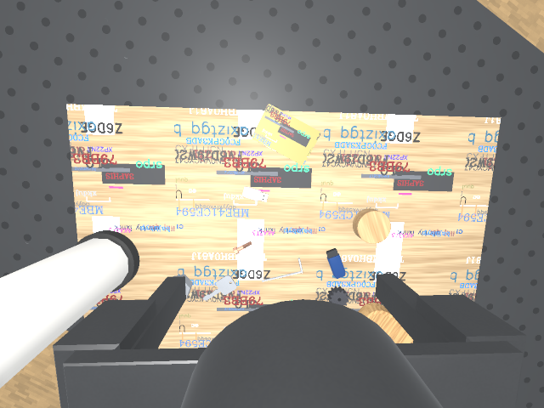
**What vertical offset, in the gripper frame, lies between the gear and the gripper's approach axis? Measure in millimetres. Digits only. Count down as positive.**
131

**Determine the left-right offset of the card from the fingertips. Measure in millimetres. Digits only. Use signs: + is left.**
-23

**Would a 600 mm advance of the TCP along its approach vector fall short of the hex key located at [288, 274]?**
nope

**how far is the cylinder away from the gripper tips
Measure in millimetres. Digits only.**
271

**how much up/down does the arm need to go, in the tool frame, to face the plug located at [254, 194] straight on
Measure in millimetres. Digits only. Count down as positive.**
-24

